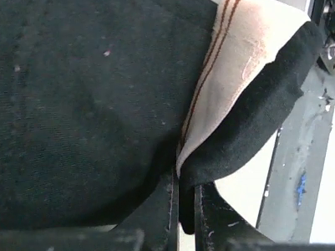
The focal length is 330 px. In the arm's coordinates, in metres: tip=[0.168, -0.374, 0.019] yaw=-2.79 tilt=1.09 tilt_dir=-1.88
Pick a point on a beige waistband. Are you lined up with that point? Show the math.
Beige waistband: at (236, 59)
Going straight down, the gripper lands at: (187, 175)
Offset right in the image ~ 0.004 m
Offset up in the image ~ 0.051 m
Image right, in the arm's axes = (cos(yaw), sin(yaw)) = (cos(-2.79), sin(-2.79)) = (-0.939, -0.344)
Image up, in the arm's axes = (-sin(yaw), cos(yaw)) = (0.344, -0.939)
Move = offset right * image right + offset up * image up = 0.004 * (-0.939, -0.344) + 0.051 * (0.344, -0.939) = (0.014, -0.049) m
Target = tip + move = (0.168, -0.374) + (0.014, -0.049) = (0.182, -0.423) m
Distance to move = sqrt(0.014**2 + (-0.049)**2) = 0.051 m
Lined up (within 0.02 m)? 0.051 >= 0.02, so no
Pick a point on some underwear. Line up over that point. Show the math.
Underwear: at (64, 83)
Going straight down, the gripper lands at: (187, 175)
Offset right in the image ~ -0.061 m
Offset up in the image ~ 0.039 m
Image right, in the arm's axes = (cos(yaw), sin(yaw)) = (cos(-2.79), sin(-2.79)) = (-0.939, -0.344)
Image up, in the arm's axes = (-sin(yaw), cos(yaw)) = (0.344, -0.939)
Move = offset right * image right + offset up * image up = -0.061 * (-0.939, -0.344) + 0.039 * (0.344, -0.939) = (0.071, -0.016) m
Target = tip + move = (0.168, -0.374) + (0.071, -0.016) = (0.239, -0.390) m
Distance to move = sqrt(0.071**2 + (-0.016)**2) = 0.073 m
Lined up before the move (within 0.02 m)? 0.073 >= 0.02, so no
